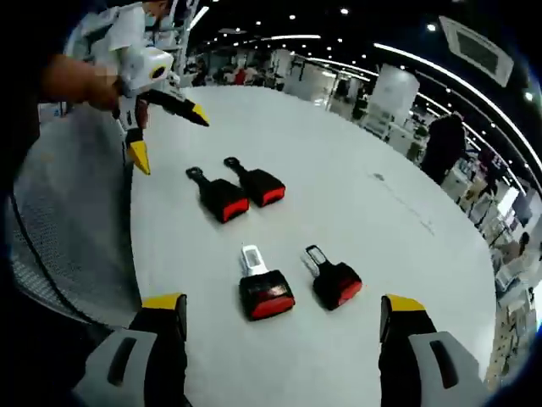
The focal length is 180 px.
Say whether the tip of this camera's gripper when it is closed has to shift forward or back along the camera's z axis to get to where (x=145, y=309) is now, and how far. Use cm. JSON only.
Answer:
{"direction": "back", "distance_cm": 6.8}

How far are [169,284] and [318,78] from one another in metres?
5.350

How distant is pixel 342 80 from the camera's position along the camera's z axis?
3.717 metres

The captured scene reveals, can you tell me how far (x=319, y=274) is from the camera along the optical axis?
0.727 feet

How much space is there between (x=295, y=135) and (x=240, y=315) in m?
0.675

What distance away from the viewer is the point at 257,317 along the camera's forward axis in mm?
174

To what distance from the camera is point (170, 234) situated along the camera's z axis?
0.865ft

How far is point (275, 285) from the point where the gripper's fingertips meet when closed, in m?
0.062

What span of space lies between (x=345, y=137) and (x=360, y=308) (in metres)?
0.753

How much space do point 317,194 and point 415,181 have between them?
419mm

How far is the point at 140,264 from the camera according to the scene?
0.210 metres

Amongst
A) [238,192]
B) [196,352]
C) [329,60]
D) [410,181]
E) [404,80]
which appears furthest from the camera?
[329,60]

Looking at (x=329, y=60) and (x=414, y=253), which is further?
(x=329, y=60)

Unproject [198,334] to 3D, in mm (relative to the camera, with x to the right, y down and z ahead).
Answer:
(-89, 142, 155)

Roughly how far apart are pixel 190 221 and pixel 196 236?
0.123 ft

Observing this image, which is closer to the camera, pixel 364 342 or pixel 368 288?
pixel 364 342

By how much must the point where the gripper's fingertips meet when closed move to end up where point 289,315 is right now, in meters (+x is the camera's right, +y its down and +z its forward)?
(0.011, 0.061, 0.060)

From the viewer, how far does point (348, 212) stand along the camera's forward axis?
0.334 metres

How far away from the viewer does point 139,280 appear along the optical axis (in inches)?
7.52

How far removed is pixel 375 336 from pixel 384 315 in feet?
0.521

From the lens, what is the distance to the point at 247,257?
234mm

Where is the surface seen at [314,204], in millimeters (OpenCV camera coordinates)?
(73, -10, 344)

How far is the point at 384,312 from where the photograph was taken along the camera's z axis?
0.210ft

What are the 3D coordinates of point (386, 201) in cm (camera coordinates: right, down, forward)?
(26.5, -2.1, 37.7)

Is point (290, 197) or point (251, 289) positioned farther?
point (290, 197)

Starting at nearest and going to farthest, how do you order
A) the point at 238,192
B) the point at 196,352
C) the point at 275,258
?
the point at 196,352 → the point at 275,258 → the point at 238,192

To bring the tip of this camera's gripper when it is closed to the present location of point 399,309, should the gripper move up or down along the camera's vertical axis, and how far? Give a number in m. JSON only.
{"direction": "up", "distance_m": 0.018}
